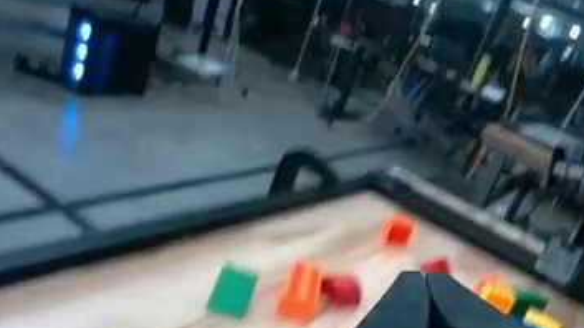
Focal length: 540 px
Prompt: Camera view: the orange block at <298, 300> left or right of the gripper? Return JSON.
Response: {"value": "left"}

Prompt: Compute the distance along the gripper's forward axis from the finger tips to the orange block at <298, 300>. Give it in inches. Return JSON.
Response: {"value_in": 12.1}

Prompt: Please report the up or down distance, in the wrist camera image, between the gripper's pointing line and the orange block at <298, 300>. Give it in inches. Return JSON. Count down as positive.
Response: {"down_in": 7.0}

